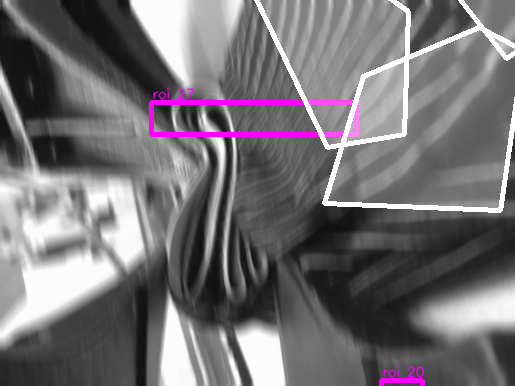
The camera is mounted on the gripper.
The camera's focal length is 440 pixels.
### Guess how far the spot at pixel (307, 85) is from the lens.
Roughly 11.5 cm.

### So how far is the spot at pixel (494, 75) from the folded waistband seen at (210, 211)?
Roughly 9.7 cm.

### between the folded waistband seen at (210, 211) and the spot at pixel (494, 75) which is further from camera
The folded waistband seen at (210, 211).

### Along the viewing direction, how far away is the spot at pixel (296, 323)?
Roughly 9.7 cm.

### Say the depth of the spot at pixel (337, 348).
Roughly 6.3 cm.

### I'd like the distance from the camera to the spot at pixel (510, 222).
Roughly 6.8 cm.

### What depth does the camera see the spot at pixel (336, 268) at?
Roughly 11.0 cm.

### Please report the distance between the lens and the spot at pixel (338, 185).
Roughly 9.7 cm.

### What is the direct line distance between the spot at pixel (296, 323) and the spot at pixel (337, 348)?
Roughly 3.4 cm.

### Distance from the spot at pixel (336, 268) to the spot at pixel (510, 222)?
Roughly 4.9 cm.

